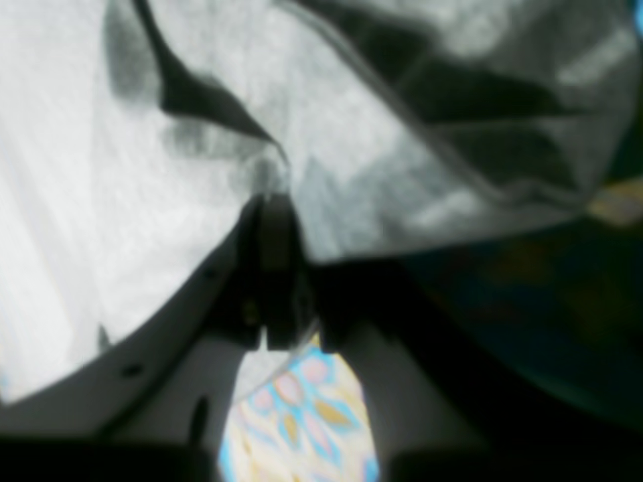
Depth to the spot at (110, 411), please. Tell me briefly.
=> The spot at (110, 411) lies at roughly 4.7 cm from the camera.
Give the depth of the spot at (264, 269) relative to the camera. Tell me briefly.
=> The camera sees the spot at (264, 269) at a depth of 9.1 cm.
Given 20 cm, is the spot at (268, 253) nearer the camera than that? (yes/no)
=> Yes.
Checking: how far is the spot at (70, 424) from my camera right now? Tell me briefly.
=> Measured from the camera, the spot at (70, 424) is 4.5 cm away.
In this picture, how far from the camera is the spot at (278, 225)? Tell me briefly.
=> Looking through the camera, the spot at (278, 225) is about 9.6 cm away.
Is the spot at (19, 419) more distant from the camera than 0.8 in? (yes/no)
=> Yes.
